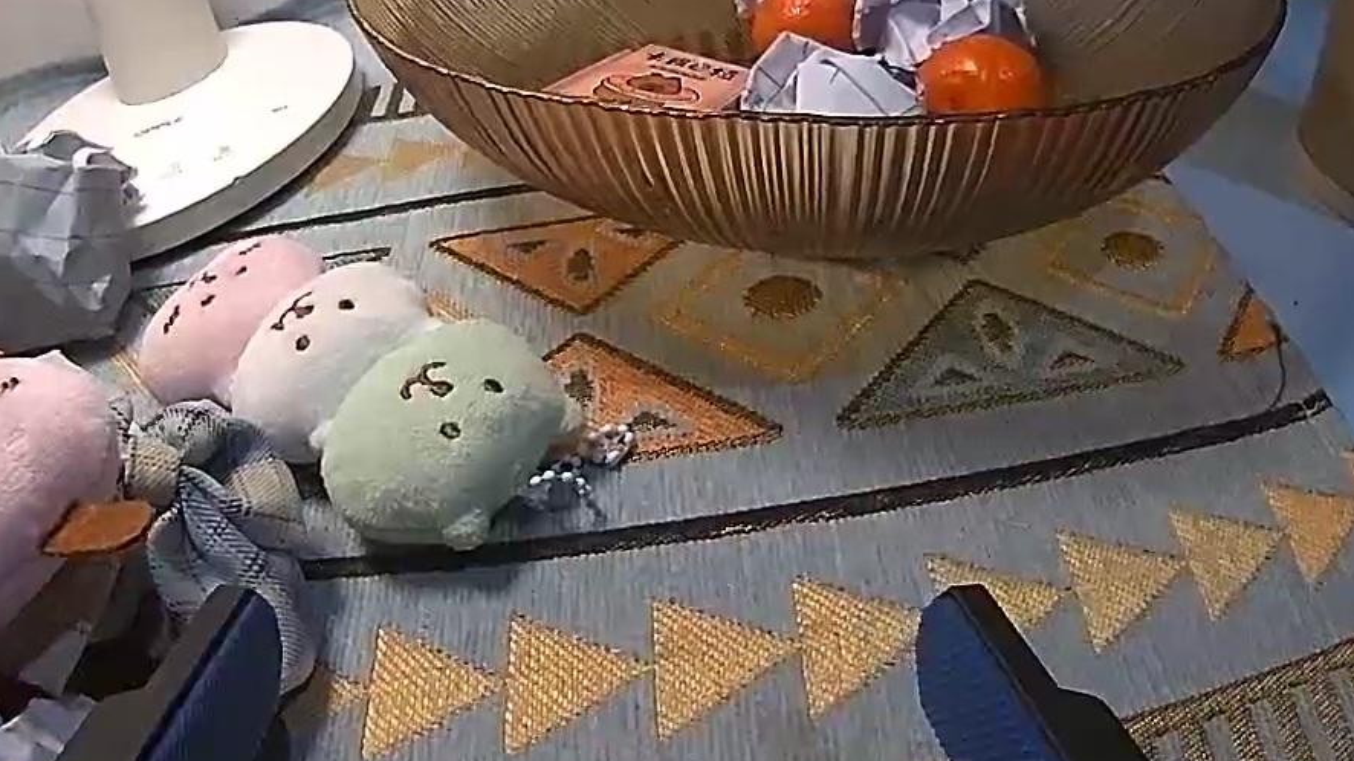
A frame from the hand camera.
Is the plush toy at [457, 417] broader than 30 mm?

yes

Tell me: right or left, which way does the plush toy have to move to be centred across the width of the photo?

right

